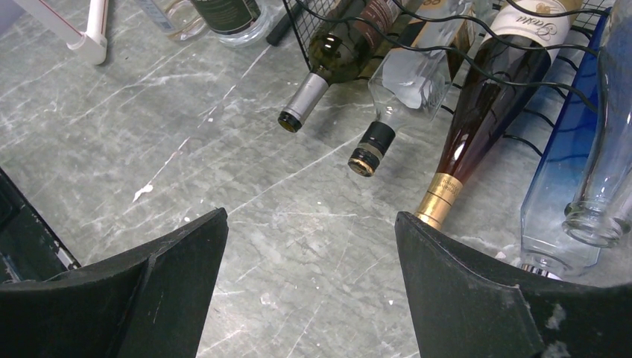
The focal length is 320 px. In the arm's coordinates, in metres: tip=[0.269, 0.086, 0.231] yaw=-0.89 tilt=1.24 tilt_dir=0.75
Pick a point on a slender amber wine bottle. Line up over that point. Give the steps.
Slender amber wine bottle: at (477, 127)
Where the gripper would land: (355, 265)
Gap right in the picture ≈ 0.134 m
Gap up in the picture ≈ 0.129 m
Picture right, in the arm's axes = (cos(yaw), sin(yaw)) = (cos(-0.89), sin(-0.89)) = (0.629, -0.777)
Picture up, in the arm's axes = (-sin(yaw), cos(yaw)) = (0.777, 0.629)
Move = gap right × picture right + gap up × picture up = 0.134 × (0.629, -0.777) + 0.129 × (0.777, 0.629) = (0.185, -0.023) m
Goal = tip + move = (0.269, 0.086) + (0.185, -0.023) = (0.454, 0.063) m
Length of the move = √(0.185² + (-0.023)²) = 0.186 m
Lined up already (within 0.02 m)? 0.186 ≥ 0.02, so no
